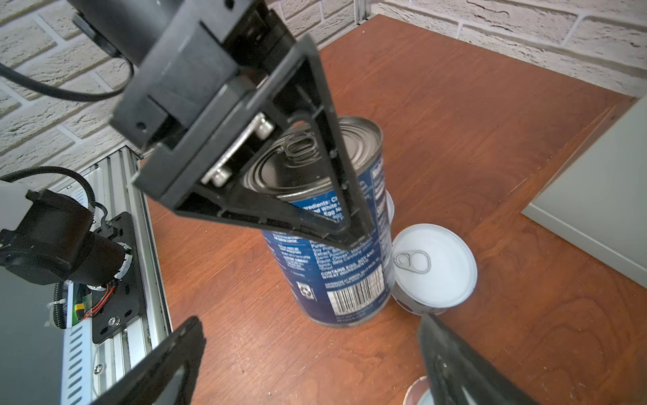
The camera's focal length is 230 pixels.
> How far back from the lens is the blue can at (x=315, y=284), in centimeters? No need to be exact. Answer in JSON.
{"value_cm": 13}
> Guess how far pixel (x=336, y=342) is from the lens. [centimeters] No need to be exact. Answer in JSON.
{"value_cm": 25}
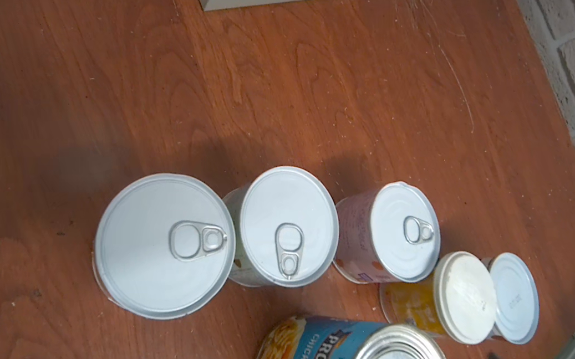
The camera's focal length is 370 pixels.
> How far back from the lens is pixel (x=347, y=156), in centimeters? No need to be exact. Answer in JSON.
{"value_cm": 37}
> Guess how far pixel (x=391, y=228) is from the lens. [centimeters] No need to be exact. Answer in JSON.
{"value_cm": 29}
